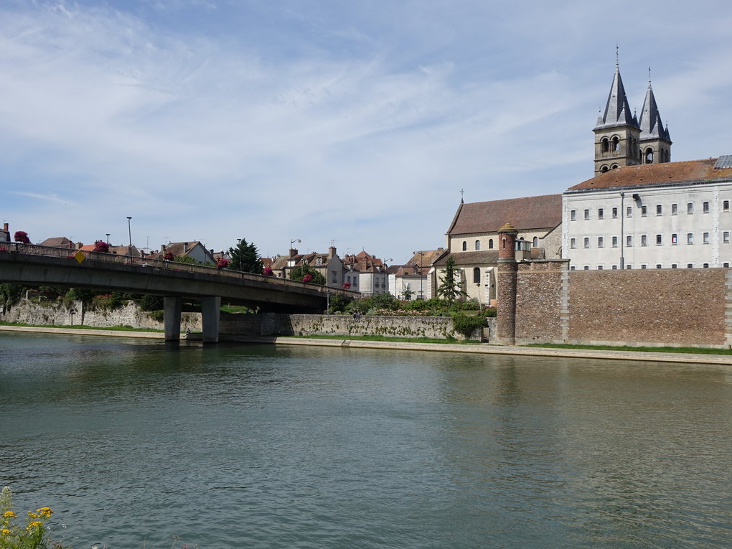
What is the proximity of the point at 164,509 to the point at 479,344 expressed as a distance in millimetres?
43440

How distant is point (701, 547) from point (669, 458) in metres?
7.15

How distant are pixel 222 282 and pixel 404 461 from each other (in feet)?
142

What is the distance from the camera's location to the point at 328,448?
21.3 meters

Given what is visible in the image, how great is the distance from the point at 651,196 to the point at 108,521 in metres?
61.5

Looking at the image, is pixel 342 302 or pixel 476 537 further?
pixel 342 302

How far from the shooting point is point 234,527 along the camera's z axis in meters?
14.2

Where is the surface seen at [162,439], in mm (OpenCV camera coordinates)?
(-6710, 5449, 22371)

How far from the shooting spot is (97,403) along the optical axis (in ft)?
96.6

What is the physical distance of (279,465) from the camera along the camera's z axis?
62.8ft

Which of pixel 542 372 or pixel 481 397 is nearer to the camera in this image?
pixel 481 397

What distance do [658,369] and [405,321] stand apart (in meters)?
24.1

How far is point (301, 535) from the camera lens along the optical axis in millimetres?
13639

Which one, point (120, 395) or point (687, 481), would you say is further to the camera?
point (120, 395)

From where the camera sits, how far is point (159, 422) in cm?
2530

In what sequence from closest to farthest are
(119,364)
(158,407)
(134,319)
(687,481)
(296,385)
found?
(687,481) → (158,407) → (296,385) → (119,364) → (134,319)

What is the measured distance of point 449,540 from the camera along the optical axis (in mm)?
13662

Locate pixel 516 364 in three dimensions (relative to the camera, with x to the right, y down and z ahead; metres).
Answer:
(10.13, 6.06, 45.92)

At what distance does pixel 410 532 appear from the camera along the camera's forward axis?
45.7ft

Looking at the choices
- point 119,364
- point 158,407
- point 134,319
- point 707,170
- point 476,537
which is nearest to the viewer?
point 476,537

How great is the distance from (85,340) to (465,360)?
4069 cm

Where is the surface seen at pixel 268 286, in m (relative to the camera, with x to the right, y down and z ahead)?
(-9.21, 1.17, 64.65)

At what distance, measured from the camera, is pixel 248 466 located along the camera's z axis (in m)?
19.0
